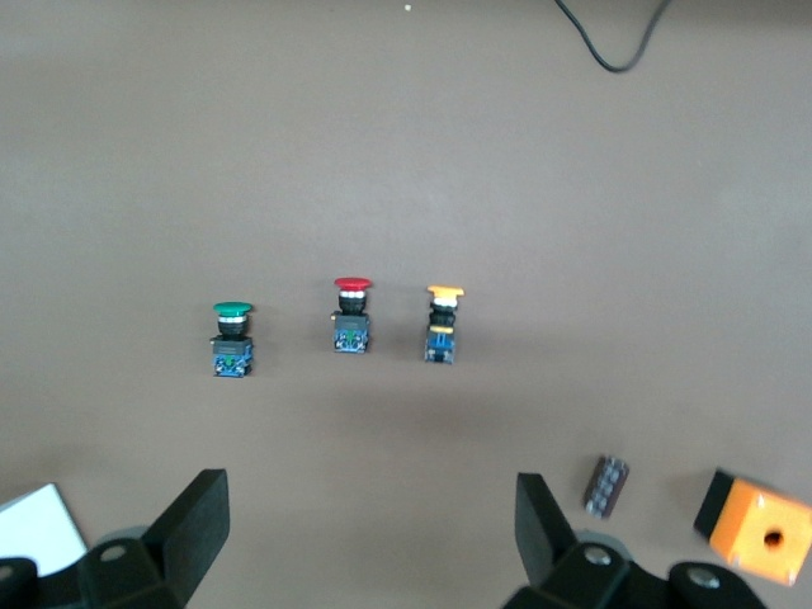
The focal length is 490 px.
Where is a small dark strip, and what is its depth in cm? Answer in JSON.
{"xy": [608, 486], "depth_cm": 53.0}
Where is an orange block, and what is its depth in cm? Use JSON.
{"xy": [754, 528], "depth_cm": 49.7}
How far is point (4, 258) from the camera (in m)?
0.544
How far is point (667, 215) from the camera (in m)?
0.529
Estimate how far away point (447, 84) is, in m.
0.520
